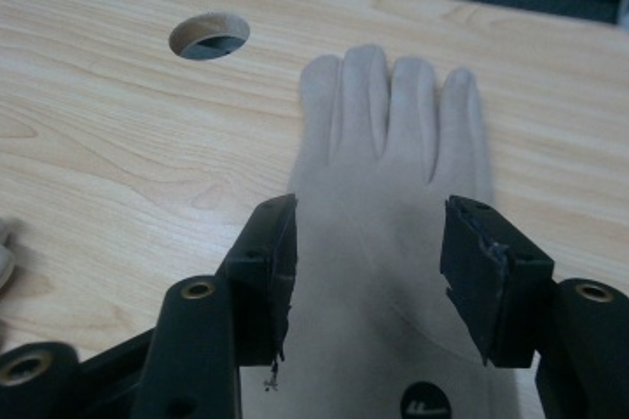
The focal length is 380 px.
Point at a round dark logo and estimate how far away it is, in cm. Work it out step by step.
Location: (425, 402)
Edges: (402, 400), (448, 400)
Apparent size = 448 - 402 = 46 px
Actual size ≈ 1.3 cm
Depth = focal length * actual size / apparent size = 380 * 1.3 / 46 = 10.7 cm
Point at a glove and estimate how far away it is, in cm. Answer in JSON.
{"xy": [393, 149], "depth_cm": 15.7}
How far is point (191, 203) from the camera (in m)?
0.167
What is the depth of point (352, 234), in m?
0.139
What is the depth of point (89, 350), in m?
0.134
